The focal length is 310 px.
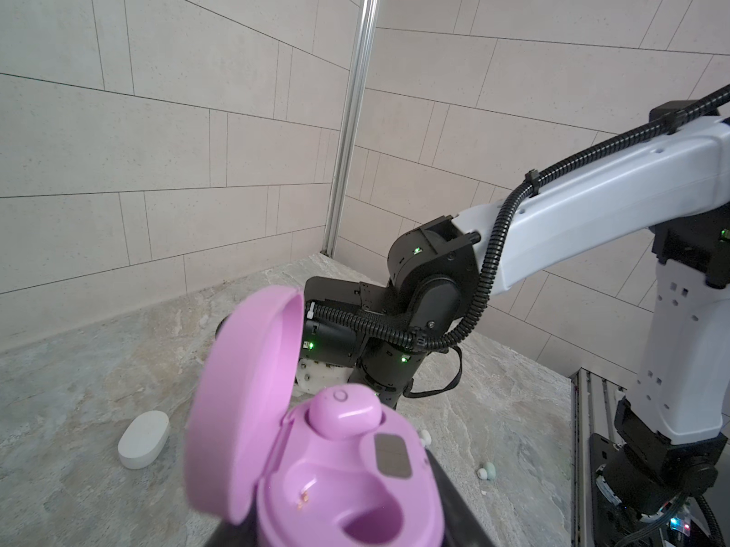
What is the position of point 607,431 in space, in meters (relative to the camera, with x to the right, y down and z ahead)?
(0.421, 0.258, 0.542)

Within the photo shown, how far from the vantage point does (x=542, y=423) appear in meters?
0.527

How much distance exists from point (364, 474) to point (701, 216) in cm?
35.2

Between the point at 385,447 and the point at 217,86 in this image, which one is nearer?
the point at 385,447

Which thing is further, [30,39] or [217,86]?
[217,86]

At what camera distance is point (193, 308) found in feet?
1.868

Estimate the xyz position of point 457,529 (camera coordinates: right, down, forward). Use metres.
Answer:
(0.019, 0.050, 0.063)

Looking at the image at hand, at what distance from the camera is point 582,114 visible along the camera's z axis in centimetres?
60.5

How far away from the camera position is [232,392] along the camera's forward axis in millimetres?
66

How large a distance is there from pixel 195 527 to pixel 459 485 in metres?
0.298

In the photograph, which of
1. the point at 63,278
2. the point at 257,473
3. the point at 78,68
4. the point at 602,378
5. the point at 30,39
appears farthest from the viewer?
the point at 602,378

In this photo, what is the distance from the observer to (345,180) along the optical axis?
35.96 inches

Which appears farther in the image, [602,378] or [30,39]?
[602,378]

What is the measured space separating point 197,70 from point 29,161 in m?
0.269

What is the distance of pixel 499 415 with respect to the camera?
516mm

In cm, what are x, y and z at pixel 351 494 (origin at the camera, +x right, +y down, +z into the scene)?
(-0.3, 4.7, 6.7)

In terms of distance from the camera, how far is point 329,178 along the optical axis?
2.934 ft

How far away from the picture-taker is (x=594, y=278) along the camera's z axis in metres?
0.657

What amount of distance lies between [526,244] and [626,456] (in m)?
0.365

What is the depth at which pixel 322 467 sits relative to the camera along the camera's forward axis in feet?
0.228

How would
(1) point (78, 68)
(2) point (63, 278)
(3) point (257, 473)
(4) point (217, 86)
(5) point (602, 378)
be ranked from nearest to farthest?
(3) point (257, 473)
(1) point (78, 68)
(2) point (63, 278)
(4) point (217, 86)
(5) point (602, 378)

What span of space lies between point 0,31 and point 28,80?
44 mm

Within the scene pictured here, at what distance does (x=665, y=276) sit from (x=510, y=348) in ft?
1.394
